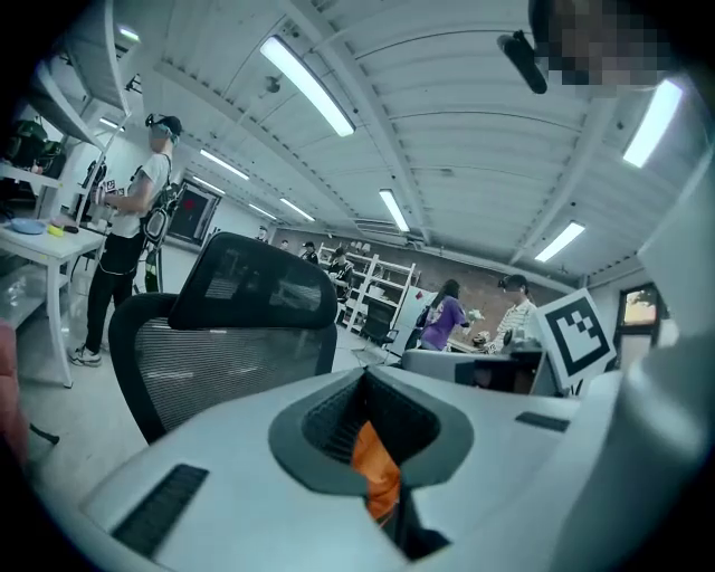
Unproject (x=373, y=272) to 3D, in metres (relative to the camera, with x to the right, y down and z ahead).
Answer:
(0.341, -0.311, 4.170)

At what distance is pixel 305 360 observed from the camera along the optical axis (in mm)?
450

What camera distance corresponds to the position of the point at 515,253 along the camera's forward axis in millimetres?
2792

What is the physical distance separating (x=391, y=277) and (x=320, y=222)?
8.796 feet

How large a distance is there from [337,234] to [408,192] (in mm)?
2692

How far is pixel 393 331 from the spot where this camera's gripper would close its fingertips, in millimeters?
2901

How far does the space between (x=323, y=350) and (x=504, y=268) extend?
4.03 metres

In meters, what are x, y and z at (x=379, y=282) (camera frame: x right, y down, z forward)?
(0.464, -0.058, 4.029)

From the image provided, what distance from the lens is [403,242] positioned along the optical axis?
4131mm

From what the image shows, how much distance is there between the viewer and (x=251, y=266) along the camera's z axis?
11.37 inches

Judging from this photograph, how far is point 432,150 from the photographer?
1630mm

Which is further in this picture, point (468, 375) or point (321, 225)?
point (321, 225)

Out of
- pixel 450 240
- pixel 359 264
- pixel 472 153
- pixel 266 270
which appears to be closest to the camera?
pixel 266 270

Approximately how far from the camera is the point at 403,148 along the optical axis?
5.810 ft

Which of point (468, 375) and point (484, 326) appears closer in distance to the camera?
point (468, 375)

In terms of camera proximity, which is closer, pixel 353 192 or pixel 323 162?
pixel 323 162

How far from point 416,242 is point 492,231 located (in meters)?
1.71

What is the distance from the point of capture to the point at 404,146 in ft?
5.73

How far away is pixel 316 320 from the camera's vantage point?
416 millimetres

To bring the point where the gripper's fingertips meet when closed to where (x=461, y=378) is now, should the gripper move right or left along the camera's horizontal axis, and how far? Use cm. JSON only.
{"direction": "right", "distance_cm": 8.4}

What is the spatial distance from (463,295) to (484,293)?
1.588 feet

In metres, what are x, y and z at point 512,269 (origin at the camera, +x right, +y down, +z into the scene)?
(3.188, -0.308, 2.823)

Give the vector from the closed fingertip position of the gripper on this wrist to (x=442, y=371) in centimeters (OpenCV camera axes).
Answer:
(7.0, 2.9, 3.0)

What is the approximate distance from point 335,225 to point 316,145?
2590 millimetres

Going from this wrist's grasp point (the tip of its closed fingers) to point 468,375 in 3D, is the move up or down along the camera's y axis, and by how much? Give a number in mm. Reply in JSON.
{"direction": "down", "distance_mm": 28}

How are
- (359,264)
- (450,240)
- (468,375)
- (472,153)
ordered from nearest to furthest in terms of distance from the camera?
(468,375) → (472,153) → (450,240) → (359,264)

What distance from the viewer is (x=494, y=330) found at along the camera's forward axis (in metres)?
3.03
